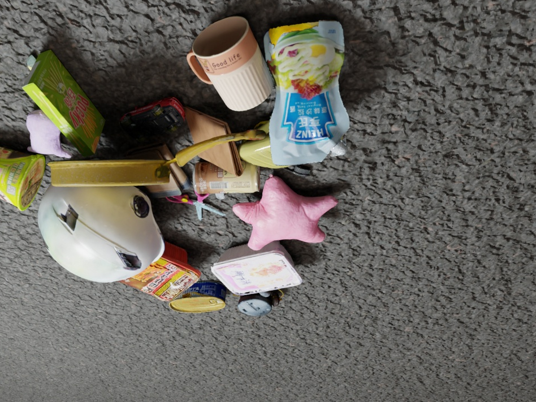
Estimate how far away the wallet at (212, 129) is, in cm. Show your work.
Endpoints: (184, 106), (240, 175)
True span ≈ 14.6 cm
Span in pixels = √((240 − 184)² + (175 − 106)²) = 89 px
Focal length ≈ 520 px
Distance from the camera = focal length × true span ÷ span in pixels = 520 × 14.6 ÷ 89 = 85.3 cm
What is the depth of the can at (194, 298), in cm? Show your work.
Endpoints: (168, 304), (225, 304)
True span ≈ 14.3 cm
Span in pixels = 225 − 168 = 57 px
Distance from the camera = focal length × true span ÷ span in pixels = 520 × 14.3 ÷ 57 = 130.5 cm
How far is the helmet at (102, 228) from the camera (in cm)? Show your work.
Endpoints: (37, 224), (157, 224)
True span ≈ 23.0 cm
Span in pixels = 157 − 37 = 120 px
Distance from the camera = focal length × true span ÷ span in pixels = 520 × 23.0 ÷ 120 = 99.7 cm
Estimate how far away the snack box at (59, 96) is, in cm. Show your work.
Endpoints: (27, 59), (96, 149)
True span ≈ 18.0 cm
Span in pixels = √((96 − 27)² + (149 − 59)²) = 113 px
Distance from the camera = focal length × true span ÷ span in pixels = 520 × 18.0 ÷ 113 = 82.8 cm
